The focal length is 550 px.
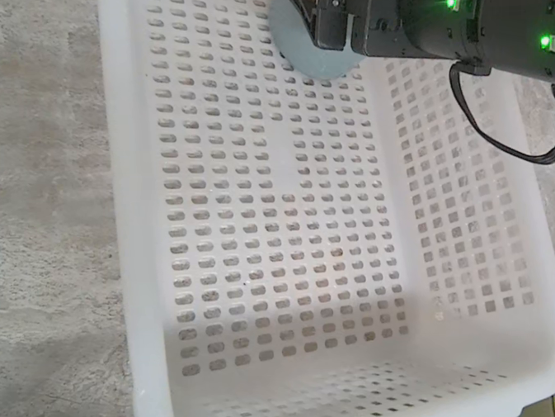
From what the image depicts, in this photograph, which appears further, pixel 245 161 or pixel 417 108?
pixel 417 108

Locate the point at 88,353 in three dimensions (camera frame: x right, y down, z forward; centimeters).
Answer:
(-9.7, 7.1, 31.2)

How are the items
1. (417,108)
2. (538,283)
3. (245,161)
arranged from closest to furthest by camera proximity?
(538,283), (245,161), (417,108)

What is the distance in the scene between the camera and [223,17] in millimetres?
401

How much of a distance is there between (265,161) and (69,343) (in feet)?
0.514

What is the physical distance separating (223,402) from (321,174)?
161 mm

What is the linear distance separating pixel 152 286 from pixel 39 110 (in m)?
0.157

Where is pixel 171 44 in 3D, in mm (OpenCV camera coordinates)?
(-68, -103, 379)

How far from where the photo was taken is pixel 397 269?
40.8cm

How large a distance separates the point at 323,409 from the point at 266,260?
106 millimetres

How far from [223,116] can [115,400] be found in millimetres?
174

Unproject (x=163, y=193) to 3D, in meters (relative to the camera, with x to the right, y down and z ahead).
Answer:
(-0.066, -0.009, 0.349)

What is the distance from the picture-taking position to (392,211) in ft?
1.376

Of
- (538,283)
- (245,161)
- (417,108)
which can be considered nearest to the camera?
(538,283)

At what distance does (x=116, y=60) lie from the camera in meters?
0.247

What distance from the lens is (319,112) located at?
41.3 cm

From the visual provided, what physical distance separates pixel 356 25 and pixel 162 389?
20.6cm

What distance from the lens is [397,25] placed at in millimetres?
310

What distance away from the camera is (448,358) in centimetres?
36.2

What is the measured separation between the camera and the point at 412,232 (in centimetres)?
41.2

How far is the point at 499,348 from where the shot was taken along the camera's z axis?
0.342 meters

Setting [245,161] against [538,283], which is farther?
[245,161]
